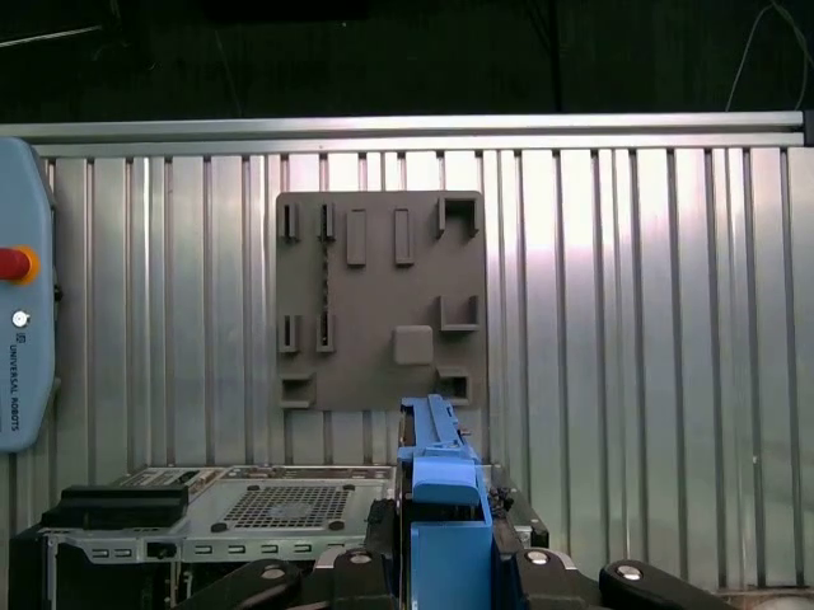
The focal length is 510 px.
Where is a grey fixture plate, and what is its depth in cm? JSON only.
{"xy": [379, 299], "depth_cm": 49.7}
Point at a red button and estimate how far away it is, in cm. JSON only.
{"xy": [15, 266], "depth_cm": 44.3}
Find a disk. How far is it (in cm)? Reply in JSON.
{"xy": [439, 477], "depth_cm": 13.5}
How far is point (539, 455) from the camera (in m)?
0.51
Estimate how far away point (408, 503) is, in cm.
13.7
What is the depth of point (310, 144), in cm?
50.7
